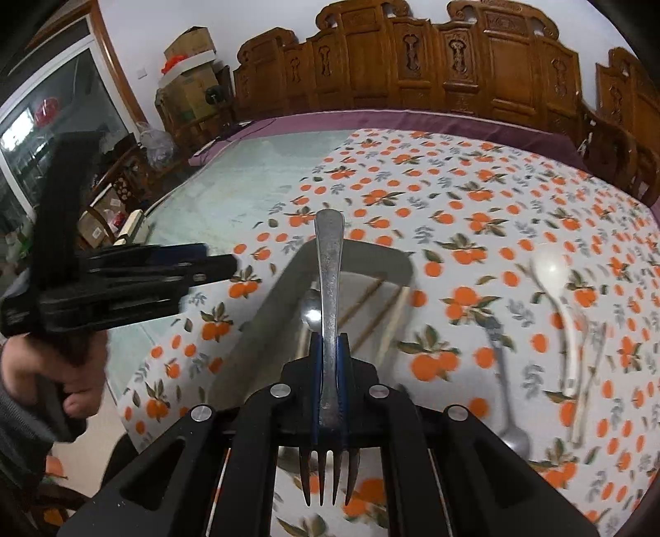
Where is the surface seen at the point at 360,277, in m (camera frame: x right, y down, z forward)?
(0.036, -0.002, 0.288)

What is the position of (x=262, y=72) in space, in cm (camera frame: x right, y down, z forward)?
(-43.3, -136.1, 123.2)

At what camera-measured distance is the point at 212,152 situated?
121.7cm

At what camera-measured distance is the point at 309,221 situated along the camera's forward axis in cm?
37.3

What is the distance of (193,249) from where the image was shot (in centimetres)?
20.5

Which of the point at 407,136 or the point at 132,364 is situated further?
the point at 407,136

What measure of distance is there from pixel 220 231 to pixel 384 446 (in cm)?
46.4

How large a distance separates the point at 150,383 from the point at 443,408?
353 mm

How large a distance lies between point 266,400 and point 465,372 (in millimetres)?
193

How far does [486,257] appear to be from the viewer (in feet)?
0.85

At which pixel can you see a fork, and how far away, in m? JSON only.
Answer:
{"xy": [328, 264], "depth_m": 0.143}

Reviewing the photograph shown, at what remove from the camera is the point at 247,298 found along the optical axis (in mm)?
315

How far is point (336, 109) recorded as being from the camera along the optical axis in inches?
46.38

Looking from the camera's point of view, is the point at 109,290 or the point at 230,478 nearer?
the point at 230,478

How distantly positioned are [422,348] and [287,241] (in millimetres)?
238

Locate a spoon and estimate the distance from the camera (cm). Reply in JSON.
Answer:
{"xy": [309, 310], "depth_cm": 27.3}

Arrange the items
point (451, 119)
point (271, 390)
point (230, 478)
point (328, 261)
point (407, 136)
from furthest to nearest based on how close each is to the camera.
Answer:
1. point (451, 119)
2. point (407, 136)
3. point (328, 261)
4. point (271, 390)
5. point (230, 478)

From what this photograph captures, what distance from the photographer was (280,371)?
0.24m

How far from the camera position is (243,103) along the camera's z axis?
147.3 cm
